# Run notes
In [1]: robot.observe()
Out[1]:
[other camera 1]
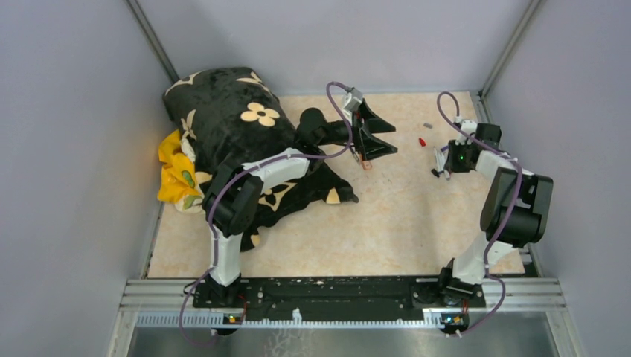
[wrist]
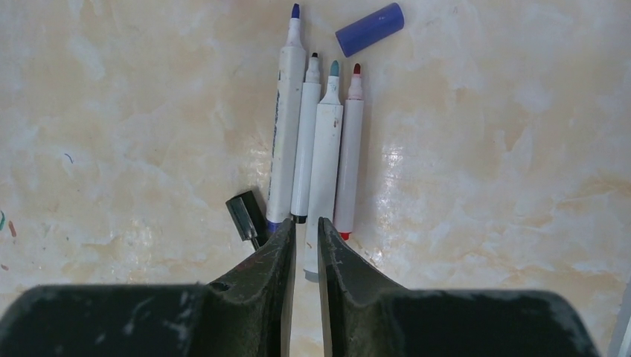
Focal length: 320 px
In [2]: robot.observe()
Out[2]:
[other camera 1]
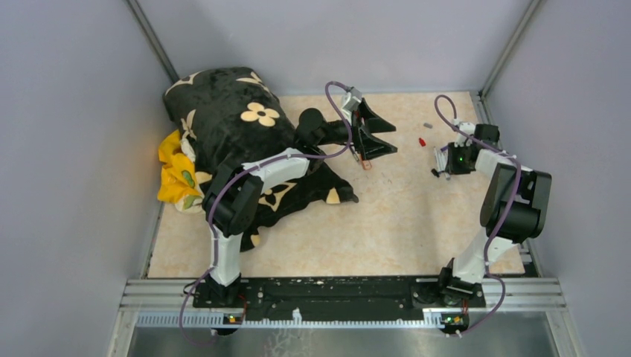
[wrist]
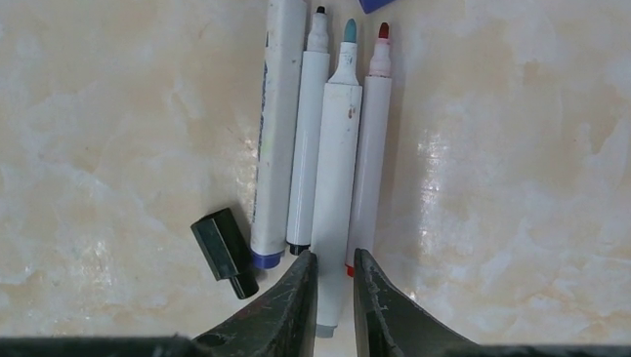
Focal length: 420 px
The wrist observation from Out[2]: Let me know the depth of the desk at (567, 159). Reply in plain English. Depth: 14.4 centimeters.
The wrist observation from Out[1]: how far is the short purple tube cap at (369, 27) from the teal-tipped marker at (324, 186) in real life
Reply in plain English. approx 7.9 centimeters
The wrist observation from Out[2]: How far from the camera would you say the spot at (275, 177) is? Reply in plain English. The depth is 14.9 centimeters.
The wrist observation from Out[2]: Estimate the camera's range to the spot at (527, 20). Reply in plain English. I'd estimate 13.7 centimeters.
